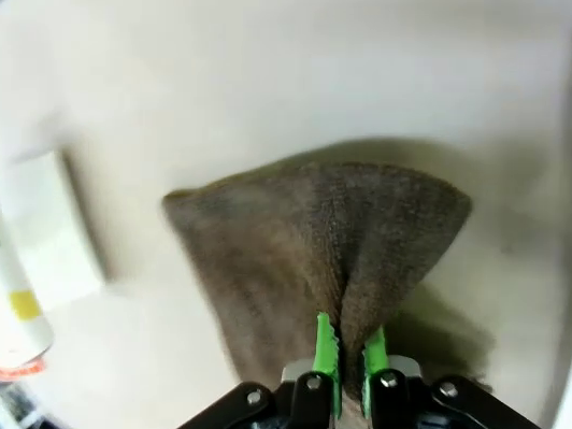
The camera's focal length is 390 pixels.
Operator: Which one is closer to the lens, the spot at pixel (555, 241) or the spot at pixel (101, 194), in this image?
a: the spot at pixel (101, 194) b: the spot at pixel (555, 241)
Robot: b
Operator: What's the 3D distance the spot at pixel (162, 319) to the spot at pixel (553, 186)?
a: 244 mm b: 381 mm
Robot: a
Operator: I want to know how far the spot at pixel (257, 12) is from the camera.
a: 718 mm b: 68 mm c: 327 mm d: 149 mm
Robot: d
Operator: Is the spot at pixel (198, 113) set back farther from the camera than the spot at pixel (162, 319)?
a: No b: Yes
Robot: a
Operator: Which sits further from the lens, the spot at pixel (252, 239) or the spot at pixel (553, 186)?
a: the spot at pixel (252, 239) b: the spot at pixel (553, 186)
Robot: a
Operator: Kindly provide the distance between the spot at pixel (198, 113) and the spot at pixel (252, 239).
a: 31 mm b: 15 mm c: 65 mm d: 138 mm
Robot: c
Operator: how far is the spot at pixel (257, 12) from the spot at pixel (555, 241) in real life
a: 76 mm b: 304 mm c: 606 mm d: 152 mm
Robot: d
